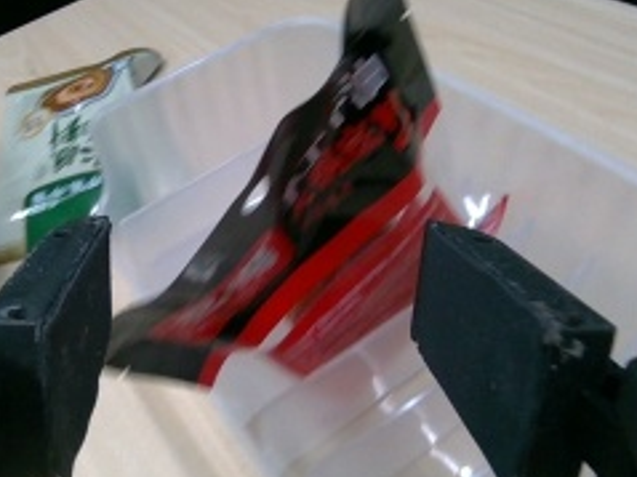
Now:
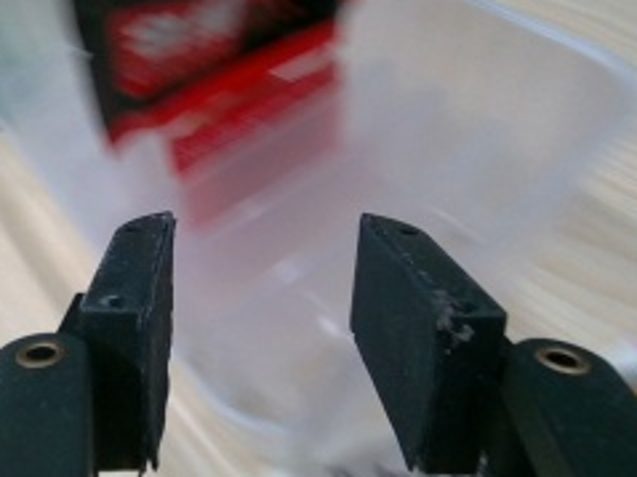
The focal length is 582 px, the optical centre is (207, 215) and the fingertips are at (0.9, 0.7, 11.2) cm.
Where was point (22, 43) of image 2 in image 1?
[138, 176]
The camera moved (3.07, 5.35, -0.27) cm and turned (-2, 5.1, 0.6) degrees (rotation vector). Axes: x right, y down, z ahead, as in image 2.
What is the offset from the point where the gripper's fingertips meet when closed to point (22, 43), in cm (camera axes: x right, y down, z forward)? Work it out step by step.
In image 1: (138, 176)
Lens distortion: small
Without the rotation = (138, 176) rotated by (2, -5.1, -0.6) degrees = (84, 156)
Disparity in y = 156 - 43 = 113 px
Pixels from centre = 156 - 215 = -59 px
Depth = (focal length * move down - pixels from centre * move ahead) / disparity = (582 * 5.35 - (-59) * (-0.27)) / 113 = (3113.7 - 15.93) / 113 = 3097.77 / 113 = 27.4 cm
Right of the camera = (x - centre x) * depth / focal length = (22 - 207) * 27.4 / 582 = -8.7 cm
Down from the camera = (y - centre y) * depth / focal length = (43 - 215) * 27.4 / 582 = -8.1 cm
From the fingertips = (right, down, depth) - fingertips = (-8.7, -8.1, 27.4) - (0.9, 0.7, 11.2) = (-9.6, -8.8, 16.2) cm
If I closed now, would that point be between the fingertips? no
